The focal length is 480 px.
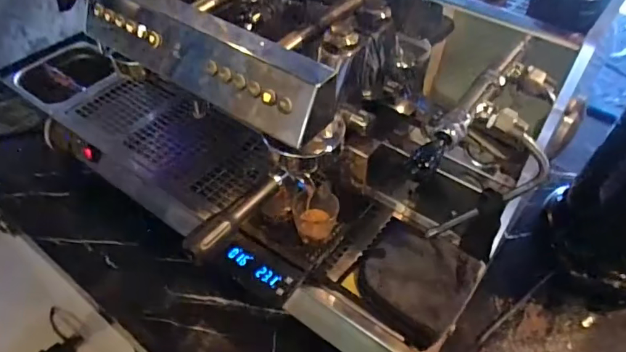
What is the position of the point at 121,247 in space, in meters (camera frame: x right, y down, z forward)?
(-0.329, 0.123, 0.832)

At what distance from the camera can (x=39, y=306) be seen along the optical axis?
5.523 feet

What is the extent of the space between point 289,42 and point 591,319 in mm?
611

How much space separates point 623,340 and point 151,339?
704 millimetres

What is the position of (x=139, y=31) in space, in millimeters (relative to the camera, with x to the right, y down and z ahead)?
(-200, -166, 558)

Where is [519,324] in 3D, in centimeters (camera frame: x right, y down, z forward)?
(31.6, 22.8, 74.3)

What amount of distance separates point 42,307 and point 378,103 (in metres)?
1.586

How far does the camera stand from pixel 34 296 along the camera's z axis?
1689 millimetres

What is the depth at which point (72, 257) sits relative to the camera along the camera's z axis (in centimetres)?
83.5

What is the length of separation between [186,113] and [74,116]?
7.96 inches

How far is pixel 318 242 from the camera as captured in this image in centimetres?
61.9

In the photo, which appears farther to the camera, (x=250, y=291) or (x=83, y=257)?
(x=83, y=257)

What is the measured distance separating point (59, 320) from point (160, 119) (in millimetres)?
1189

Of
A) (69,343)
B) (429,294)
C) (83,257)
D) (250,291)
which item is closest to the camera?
(429,294)

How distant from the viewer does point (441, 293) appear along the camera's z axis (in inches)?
22.94

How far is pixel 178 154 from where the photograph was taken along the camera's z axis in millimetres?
775

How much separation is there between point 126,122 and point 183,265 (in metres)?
0.269

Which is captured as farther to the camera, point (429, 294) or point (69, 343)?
point (69, 343)

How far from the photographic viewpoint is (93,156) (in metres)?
0.864

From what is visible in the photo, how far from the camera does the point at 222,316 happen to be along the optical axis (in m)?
0.740

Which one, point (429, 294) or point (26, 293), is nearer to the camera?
point (429, 294)

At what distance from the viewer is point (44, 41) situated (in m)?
1.866

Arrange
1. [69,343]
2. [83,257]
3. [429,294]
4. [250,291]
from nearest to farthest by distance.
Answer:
[429,294] → [250,291] → [83,257] → [69,343]
